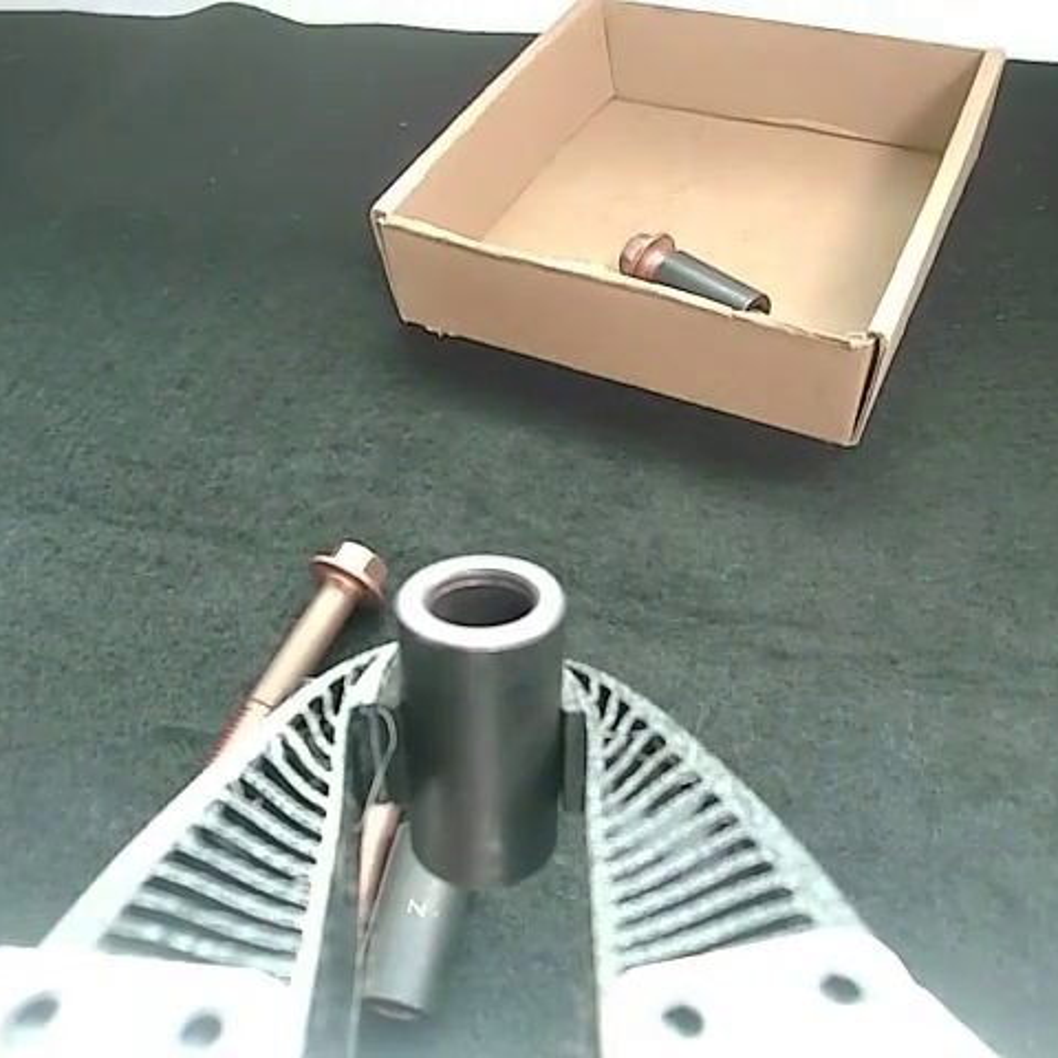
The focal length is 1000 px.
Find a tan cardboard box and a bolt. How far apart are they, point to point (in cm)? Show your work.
Tan cardboard box: pixel (801, 155), depth ≈ 36.6 cm
Bolt: pixel (351, 574), depth ≈ 25.5 cm
Offset in the image plane ≈ 20.7 cm
Depth offset = 36.6 - 25.5 = 11.1 cm
Straight-line distance = √(offset in the image plane² + depth offset²) = √(20.7² + 11.1²) = 23.5 cm
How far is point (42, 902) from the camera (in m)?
0.23
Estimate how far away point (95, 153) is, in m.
0.44
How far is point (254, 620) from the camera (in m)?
0.27
